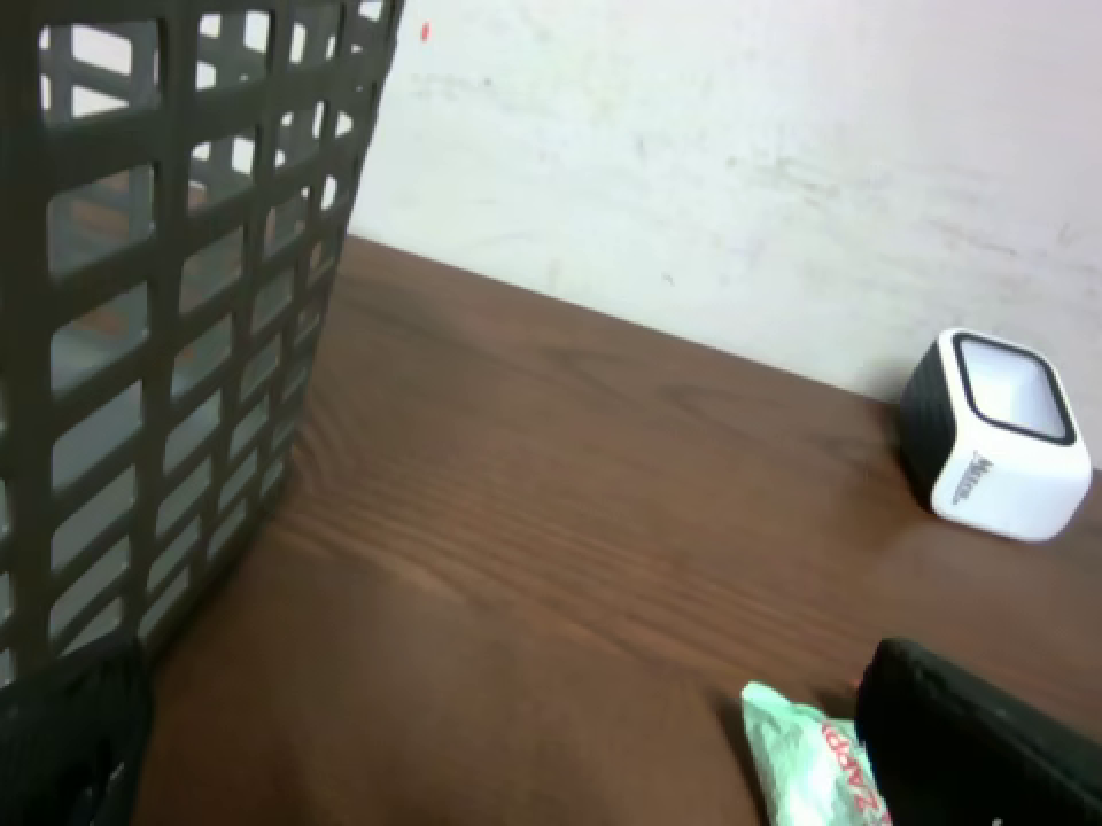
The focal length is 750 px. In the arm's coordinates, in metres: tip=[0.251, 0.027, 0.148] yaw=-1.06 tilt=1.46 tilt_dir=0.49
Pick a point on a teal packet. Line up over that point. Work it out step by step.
Teal packet: at (813, 769)
Spot straight below the gripper: below the image
Error right in the image ~ 0.148 m
Error up in the image ~ 0.091 m
Image right, in the arm's axes = (cos(yaw), sin(yaw)) = (cos(-1.06), sin(-1.06)) = (0.489, -0.872)
Image up, in the arm's axes = (-sin(yaw), cos(yaw)) = (0.872, 0.489)
Move = error right * image right + error up * image up = 0.148 * (0.489, -0.872) + 0.091 * (0.872, 0.489) = (0.152, -0.085) m
New position = tip + move = (0.251, 0.027) + (0.152, -0.085) = (0.403, -0.058) m
Length of the move = sqrt(0.152**2 + (-0.085)**2) = 0.174 m
Lined up already (within 0.02 m)? 0.174 >= 0.02, so no
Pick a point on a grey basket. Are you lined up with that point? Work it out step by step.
Grey basket: at (60, 170)
Spot straight below the gripper: below the image
Error right in the image ~ -0.075 m
Error up in the image ~ 0.047 m
Image right, in the arm's axes = (cos(yaw), sin(yaw)) = (cos(-1.06), sin(-1.06)) = (0.489, -0.872)
Image up, in the arm's axes = (-sin(yaw), cos(yaw)) = (0.872, 0.489)
Move = error right * image right + error up * image up = -0.075 * (0.489, -0.872) + 0.047 * (0.872, 0.489) = (0.004, 0.088) m
New position = tip + move = (0.251, 0.027) + (0.004, 0.088) = (0.255, 0.115) m
Length of the move = sqrt(0.004**2 + 0.088**2) = 0.088 m
Lined up (within 0.02 m)? 0.088 >= 0.02, so no
